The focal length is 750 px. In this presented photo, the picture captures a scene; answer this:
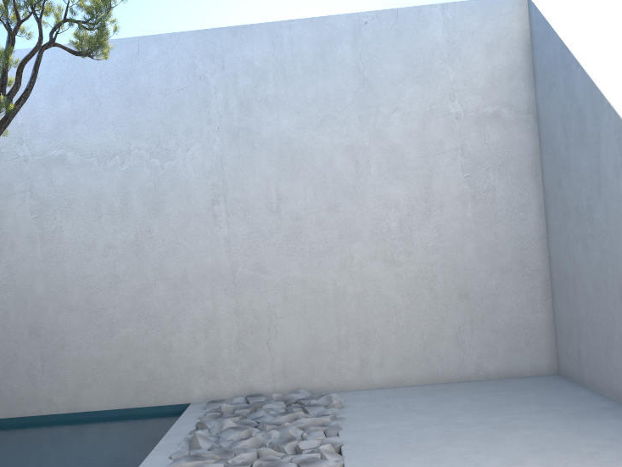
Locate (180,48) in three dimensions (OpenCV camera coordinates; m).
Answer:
(-0.97, -1.36, 5.60)

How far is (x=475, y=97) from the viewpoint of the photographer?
5593 millimetres

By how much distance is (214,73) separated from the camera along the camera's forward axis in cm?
560

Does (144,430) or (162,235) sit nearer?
(144,430)

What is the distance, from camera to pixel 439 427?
4.14m

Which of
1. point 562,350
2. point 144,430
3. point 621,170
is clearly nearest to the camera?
point 621,170

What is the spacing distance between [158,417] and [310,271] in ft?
5.04

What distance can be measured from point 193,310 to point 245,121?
145 centimetres

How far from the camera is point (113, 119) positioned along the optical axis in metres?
5.58

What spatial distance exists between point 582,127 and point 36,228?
3.86 m

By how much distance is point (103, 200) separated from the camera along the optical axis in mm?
5560

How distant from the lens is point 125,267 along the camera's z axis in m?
5.54

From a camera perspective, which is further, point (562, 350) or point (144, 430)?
point (562, 350)

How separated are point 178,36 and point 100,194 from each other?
1.30 metres

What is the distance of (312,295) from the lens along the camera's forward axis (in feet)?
18.2

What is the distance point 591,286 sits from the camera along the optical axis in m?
4.77

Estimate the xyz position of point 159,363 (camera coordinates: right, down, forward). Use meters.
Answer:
(-1.13, 0.97, 5.52)

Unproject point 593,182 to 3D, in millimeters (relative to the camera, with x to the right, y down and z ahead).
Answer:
(1684, -297, 4620)

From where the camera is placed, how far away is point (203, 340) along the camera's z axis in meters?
5.53

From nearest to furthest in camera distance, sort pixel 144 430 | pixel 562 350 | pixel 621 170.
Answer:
pixel 621 170 → pixel 144 430 → pixel 562 350

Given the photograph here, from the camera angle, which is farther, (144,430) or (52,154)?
(52,154)

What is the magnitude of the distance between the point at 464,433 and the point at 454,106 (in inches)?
101

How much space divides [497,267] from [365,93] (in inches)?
62.8
